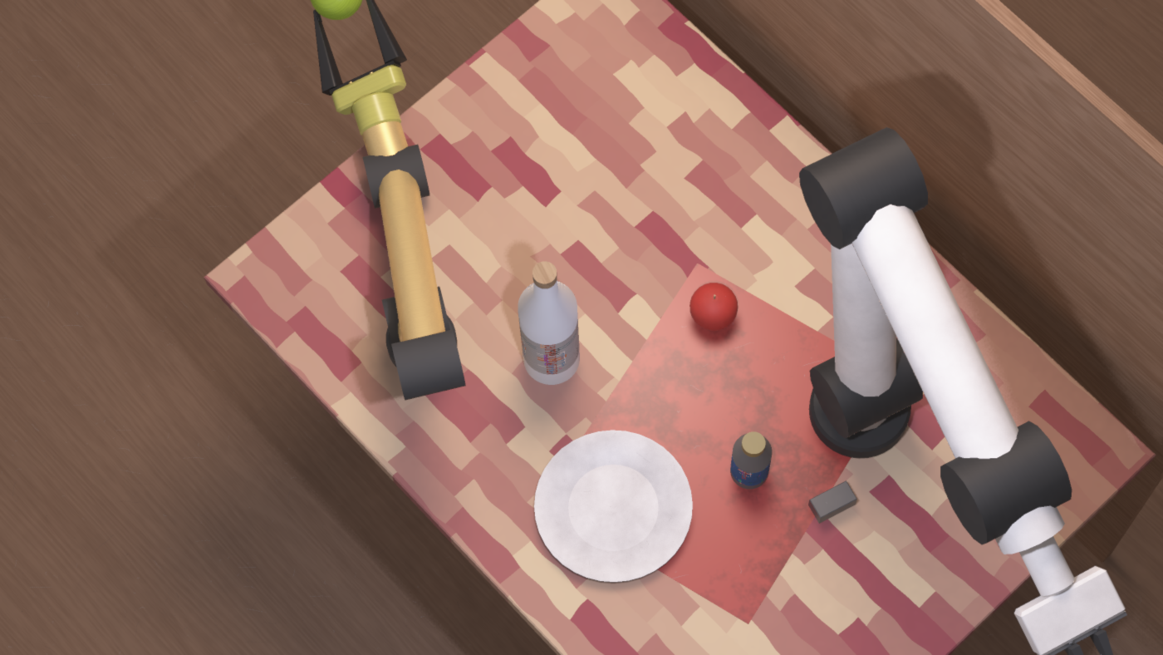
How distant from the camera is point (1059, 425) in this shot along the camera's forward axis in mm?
3231

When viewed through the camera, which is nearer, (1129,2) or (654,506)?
(654,506)

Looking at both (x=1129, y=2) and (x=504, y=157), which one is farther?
(x=1129, y=2)

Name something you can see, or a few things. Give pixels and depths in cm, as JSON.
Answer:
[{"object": "bottle", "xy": [549, 327], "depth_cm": 308.2}, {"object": "plate", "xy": [613, 505], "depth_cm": 319.7}]

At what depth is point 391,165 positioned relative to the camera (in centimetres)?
330.1

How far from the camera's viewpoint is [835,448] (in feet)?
10.520

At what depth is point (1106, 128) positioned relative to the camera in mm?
2819

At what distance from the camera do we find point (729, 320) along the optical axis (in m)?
3.252

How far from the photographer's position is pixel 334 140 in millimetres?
4094

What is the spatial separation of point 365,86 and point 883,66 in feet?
2.329

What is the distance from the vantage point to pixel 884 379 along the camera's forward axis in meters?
3.068

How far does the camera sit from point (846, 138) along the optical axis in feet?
11.311

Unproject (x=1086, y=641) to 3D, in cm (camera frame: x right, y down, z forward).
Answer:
(78.1, 48.4, 376.1)

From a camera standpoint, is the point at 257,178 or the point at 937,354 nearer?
the point at 937,354

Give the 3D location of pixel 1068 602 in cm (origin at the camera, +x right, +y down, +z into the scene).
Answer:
(54.7, 30.8, 273.5)

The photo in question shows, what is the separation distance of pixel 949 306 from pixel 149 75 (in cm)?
187.1

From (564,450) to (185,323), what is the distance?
1.000m

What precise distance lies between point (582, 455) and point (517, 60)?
598mm
